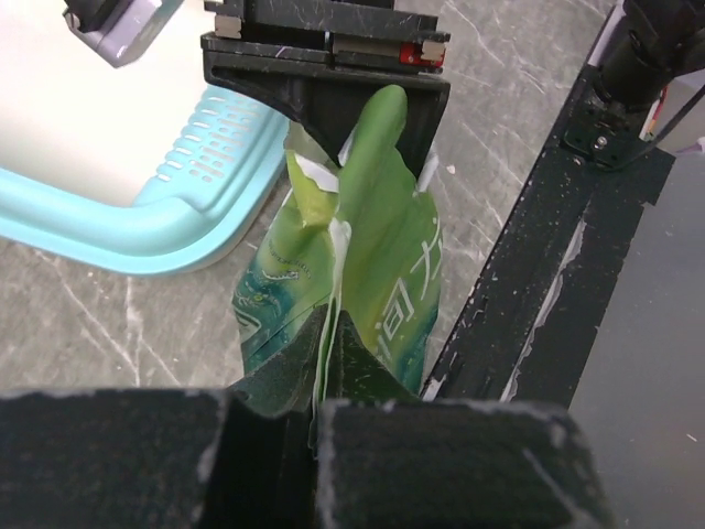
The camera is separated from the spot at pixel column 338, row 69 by 0.174 m.
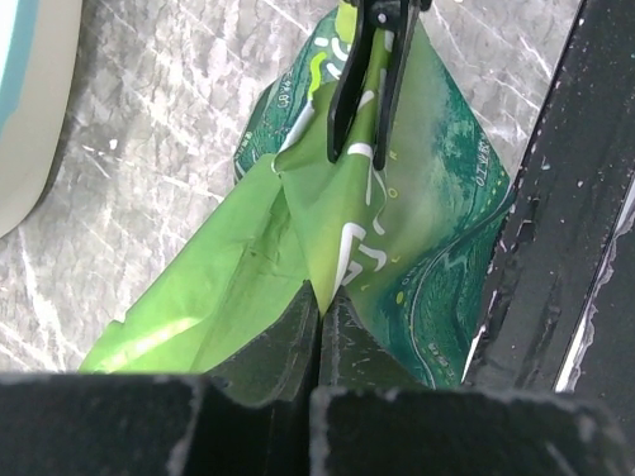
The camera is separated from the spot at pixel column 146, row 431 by 0.033 m.
